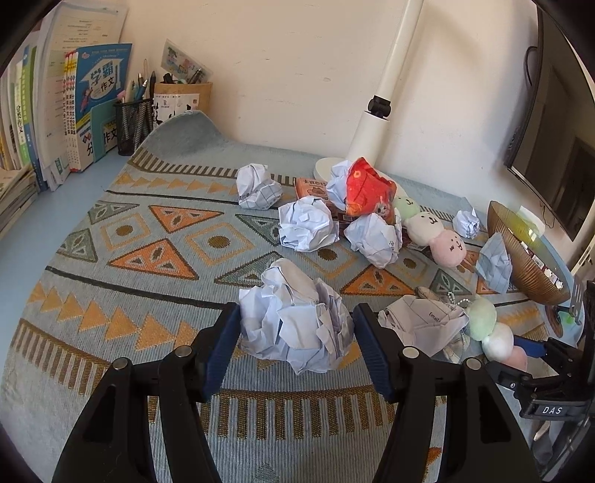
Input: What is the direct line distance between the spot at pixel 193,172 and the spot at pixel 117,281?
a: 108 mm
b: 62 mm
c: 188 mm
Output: c: 188 mm
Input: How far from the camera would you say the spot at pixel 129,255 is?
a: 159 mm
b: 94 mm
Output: a: 159 mm
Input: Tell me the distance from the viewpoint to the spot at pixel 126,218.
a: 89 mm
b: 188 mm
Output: b: 188 mm
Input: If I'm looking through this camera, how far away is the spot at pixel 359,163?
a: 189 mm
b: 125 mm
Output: a: 189 mm
